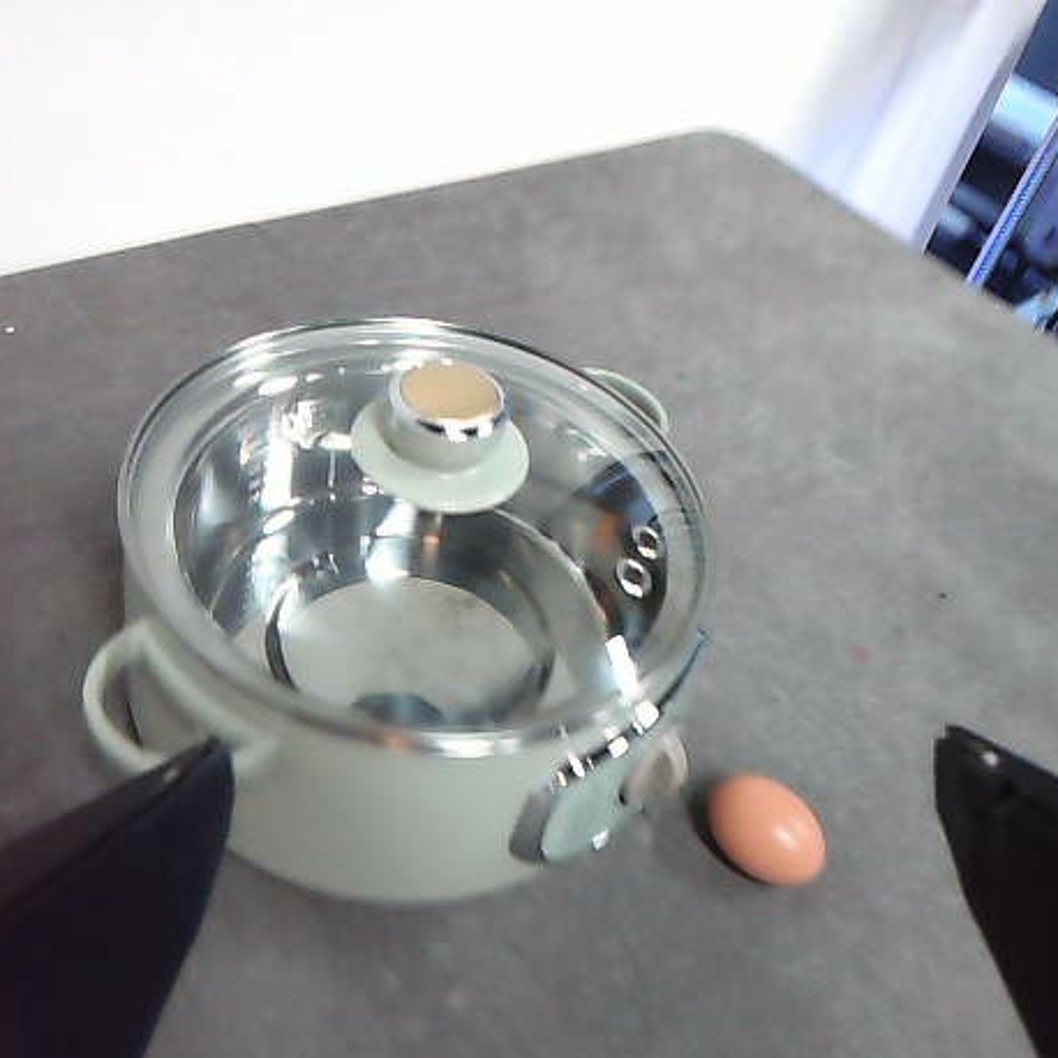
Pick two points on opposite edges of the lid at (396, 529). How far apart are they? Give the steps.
Actual span ≈ 23.6 cm
Edges: (120, 481), (703, 583)
Span in pixels = sqrt((703 - 120)^2 + (583 - 481)^2) = 592 px
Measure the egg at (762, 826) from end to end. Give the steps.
Actual span ≈ 5.9 cm
Edges: (720, 784), (813, 877)
Span in pixels = sqrt((813 - 720)^2 + (877 - 784)^2) = 132 px
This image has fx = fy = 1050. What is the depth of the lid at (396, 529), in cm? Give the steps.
Depth = focal length * actual span / span in pixels = 1050 * 23.6 / 592 = 41.9 cm
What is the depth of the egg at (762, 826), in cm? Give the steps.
Depth = focal length * actual span / span in pixels = 1050 * 5.9 / 132 = 46.9 cm
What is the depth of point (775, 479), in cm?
71.2
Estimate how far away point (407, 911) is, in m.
0.458
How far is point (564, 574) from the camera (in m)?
0.523
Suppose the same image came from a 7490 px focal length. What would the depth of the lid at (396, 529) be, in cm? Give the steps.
Depth = focal length * actual span / span in pixels = 7490 * 23.6 / 592 = 298.6 cm
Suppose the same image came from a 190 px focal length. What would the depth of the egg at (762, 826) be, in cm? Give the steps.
Depth = focal length * actual span / span in pixels = 190 * 5.9 / 132 = 8.5 cm
